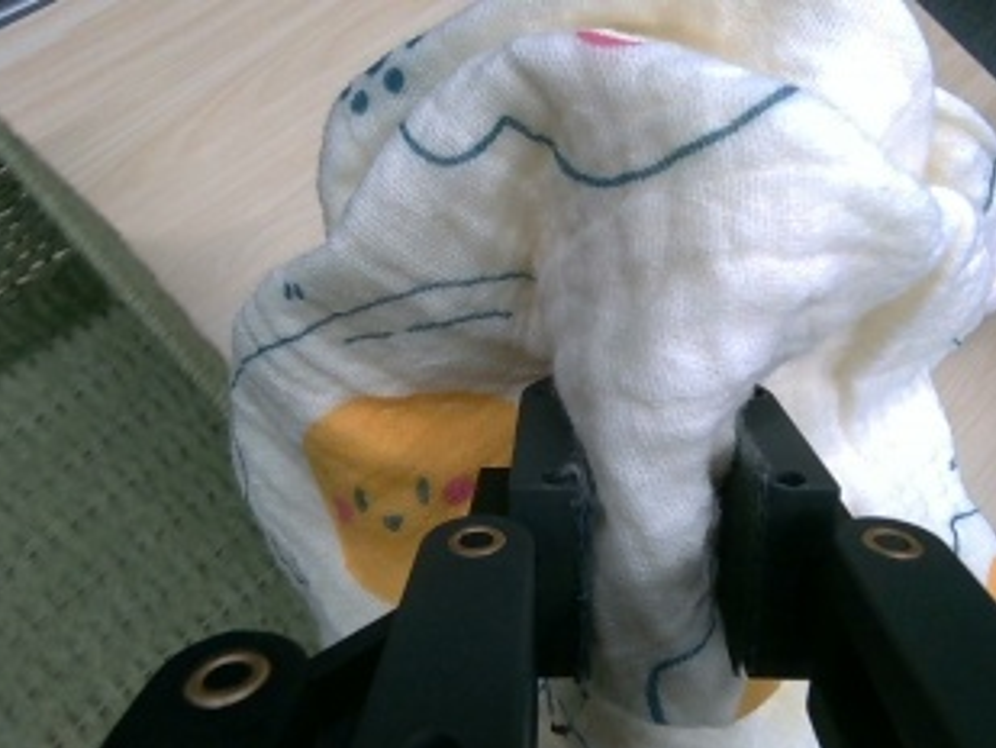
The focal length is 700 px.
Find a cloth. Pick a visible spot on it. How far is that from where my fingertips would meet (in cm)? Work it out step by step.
Where the fingertips would meet: at (640, 433), depth ≈ 11.4 cm
Cloth: at (668, 198), depth ≈ 7.6 cm
Forward = object depth − fingertip depth = 7.6 − 11.4 = -3.8 cm
Right of the fingertips ≈ 0.0 cm
Down from the fingertips ≈ -2.8 cm
Total distance = √(forward² + right² + down²) = √((-3.8)² + 0.0² + (-2.8)²) = 4.7 cm
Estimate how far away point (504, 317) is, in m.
0.096
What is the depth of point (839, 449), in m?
0.109
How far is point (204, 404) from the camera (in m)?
0.348
